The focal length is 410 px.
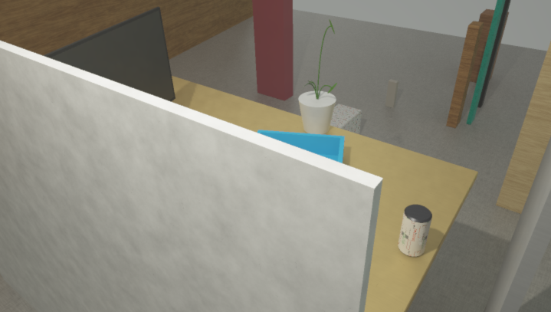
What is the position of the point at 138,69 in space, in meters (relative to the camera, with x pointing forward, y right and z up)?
(1.291, -0.426, 0.270)

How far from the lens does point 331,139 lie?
4.551 ft

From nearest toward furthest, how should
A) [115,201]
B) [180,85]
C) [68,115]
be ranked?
[68,115]
[115,201]
[180,85]

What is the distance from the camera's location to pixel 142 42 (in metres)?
1.290

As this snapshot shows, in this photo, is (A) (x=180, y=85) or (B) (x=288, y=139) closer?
(B) (x=288, y=139)

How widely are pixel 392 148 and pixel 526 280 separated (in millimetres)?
933

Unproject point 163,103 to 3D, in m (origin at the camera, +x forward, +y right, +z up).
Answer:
(0.562, -0.151, 0.071)

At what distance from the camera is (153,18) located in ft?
4.332

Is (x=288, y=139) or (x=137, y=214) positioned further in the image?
(x=288, y=139)

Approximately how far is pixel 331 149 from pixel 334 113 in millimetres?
1527

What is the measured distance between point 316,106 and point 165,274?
849 mm

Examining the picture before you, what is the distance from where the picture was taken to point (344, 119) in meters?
2.816

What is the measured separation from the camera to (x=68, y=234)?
3.496ft

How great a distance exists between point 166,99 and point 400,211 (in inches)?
34.52

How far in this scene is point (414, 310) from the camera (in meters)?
1.810

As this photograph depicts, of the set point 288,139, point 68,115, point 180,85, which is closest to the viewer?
point 68,115

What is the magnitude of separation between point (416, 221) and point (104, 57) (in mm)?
927

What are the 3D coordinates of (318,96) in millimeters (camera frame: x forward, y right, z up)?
(1501, 158, 220)

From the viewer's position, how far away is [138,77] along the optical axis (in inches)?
51.08

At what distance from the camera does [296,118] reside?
5.442ft

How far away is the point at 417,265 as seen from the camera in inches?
39.65

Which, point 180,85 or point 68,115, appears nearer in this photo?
point 68,115

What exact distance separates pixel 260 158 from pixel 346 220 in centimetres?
11.9
